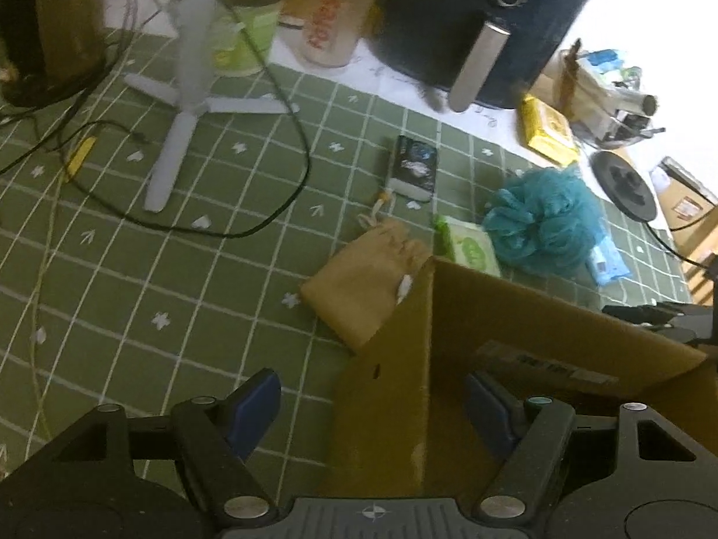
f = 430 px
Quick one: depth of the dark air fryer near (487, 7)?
Roughly 46.3 cm from the viewpoint.
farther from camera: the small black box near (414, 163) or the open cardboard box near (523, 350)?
Looks like the small black box.
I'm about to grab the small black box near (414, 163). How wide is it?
Roughly 5.1 cm.
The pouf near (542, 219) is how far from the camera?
Its depth is about 42.1 cm.
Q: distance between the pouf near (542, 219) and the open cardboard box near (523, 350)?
Just about 20.5 cm.
